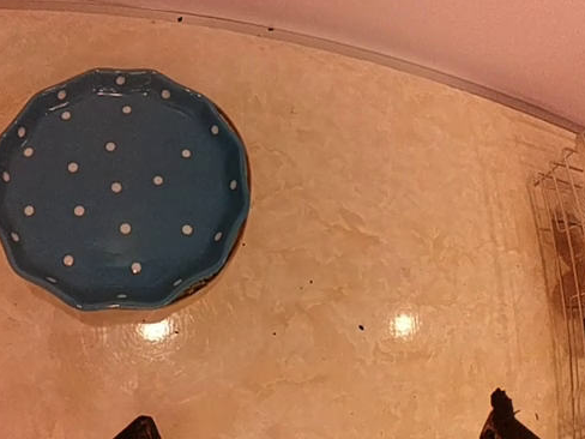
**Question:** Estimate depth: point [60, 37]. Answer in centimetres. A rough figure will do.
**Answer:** Approximately 35 cm.

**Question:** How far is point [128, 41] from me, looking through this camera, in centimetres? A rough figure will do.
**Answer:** Approximately 37 cm.

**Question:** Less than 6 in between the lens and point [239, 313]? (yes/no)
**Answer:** No.

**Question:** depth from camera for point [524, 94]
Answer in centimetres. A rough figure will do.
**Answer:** Approximately 56 cm.

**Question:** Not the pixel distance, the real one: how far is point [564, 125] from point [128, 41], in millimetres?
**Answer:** Approximately 654 mm.

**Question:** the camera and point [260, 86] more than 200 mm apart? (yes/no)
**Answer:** Yes.

